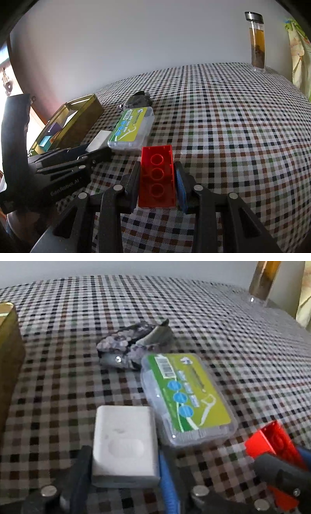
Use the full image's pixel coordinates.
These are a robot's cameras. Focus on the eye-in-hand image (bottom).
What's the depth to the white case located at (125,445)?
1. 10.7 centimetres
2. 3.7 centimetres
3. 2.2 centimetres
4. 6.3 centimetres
1. 10.7 centimetres
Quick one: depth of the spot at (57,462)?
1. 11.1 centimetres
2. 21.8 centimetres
1. 11.1 centimetres
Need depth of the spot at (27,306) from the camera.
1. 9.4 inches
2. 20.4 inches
1. 9.4 inches
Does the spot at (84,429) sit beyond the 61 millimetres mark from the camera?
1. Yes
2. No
1. Yes
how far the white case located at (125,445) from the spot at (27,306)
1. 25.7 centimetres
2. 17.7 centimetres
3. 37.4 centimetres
1. 25.7 centimetres
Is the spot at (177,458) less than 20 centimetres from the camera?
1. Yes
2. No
1. Yes
